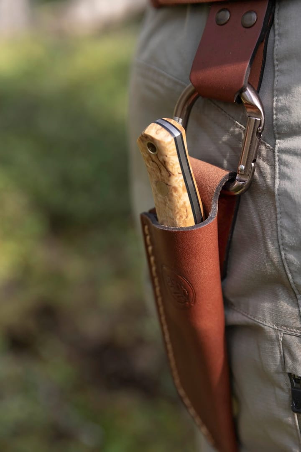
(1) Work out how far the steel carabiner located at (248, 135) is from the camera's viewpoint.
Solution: 13.9 in
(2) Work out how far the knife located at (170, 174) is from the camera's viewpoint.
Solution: 14.1 in
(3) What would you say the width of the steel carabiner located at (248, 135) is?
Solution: 1.6 in
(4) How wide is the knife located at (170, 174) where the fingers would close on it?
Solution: 0.9 in
